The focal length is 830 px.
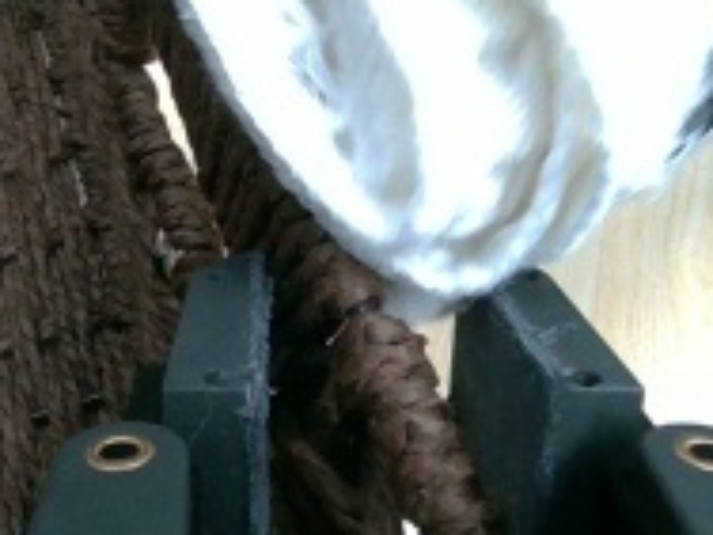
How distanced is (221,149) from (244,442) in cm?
6.1

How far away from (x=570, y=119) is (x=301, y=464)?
0.052 metres

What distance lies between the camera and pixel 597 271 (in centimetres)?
25.5

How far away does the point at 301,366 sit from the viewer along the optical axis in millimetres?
98

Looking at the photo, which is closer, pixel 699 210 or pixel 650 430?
pixel 650 430

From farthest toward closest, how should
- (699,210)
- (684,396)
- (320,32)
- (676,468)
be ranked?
(699,210)
(684,396)
(320,32)
(676,468)

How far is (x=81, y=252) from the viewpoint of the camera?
0.698ft

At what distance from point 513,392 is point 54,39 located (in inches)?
7.83

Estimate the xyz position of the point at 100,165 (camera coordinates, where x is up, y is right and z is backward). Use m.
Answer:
(0.027, -0.068, -0.213)

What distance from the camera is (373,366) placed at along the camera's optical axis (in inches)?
3.48

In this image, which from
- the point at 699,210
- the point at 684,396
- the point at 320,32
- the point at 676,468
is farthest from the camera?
the point at 699,210

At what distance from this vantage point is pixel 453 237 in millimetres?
87

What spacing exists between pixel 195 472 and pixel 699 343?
0.689 ft

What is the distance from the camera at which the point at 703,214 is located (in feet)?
0.905

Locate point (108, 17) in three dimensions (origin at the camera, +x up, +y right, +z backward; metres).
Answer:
(0.057, -0.056, -0.182)

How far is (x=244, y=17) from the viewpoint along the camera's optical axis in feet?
0.302

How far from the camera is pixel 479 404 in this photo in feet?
0.299

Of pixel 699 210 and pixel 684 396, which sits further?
pixel 699 210

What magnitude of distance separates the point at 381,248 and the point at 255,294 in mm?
16

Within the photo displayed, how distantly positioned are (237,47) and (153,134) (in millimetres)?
79

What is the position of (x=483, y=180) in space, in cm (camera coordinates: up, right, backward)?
(1.1, 1.5, -10.2)

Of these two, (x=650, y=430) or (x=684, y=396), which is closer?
(x=650, y=430)

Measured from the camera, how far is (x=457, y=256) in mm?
89
